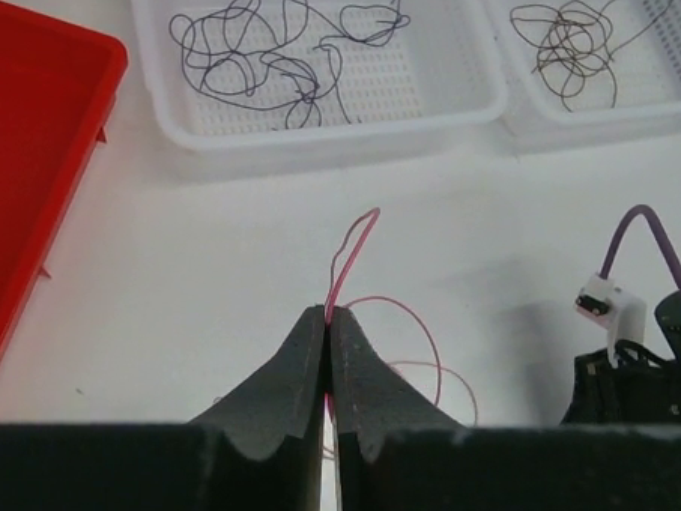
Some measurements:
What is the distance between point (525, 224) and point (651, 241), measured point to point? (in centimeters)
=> 17 cm.
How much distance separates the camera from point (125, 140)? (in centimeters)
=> 59 cm.
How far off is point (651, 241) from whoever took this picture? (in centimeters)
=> 72 cm.
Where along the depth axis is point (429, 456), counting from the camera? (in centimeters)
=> 3 cm.
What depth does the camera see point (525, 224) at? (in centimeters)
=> 68 cm.
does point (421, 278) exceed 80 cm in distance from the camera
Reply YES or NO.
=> NO.
